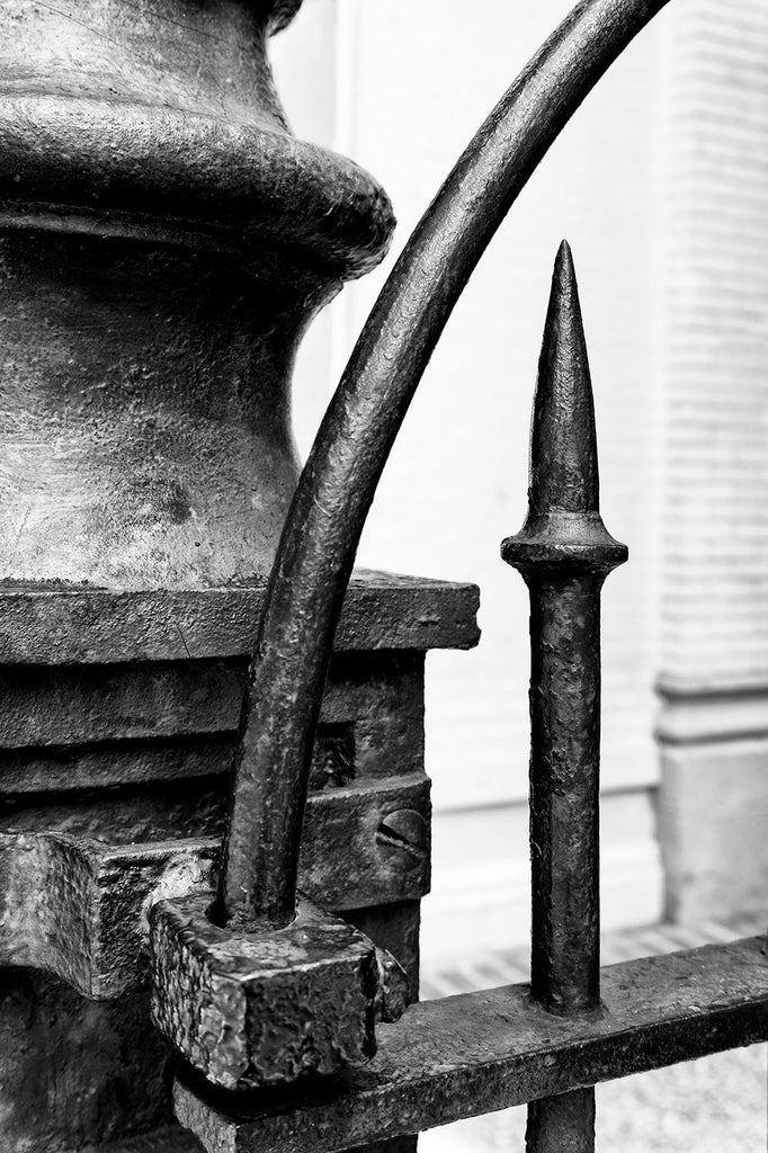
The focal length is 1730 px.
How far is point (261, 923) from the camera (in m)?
0.462
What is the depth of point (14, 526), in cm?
52.3
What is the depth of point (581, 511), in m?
0.554
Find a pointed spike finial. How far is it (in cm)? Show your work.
Location: (564, 449)
Endpoints: (562, 570), (564, 240)
Span in the image = sqrt((564 - 562)**2 + (570 - 240)**2) = 330 px
Actual span ~ 10.5 cm
Distance = focal length * actual span / span in the image = 1730 * 10.5 / 330 = 55.0 cm
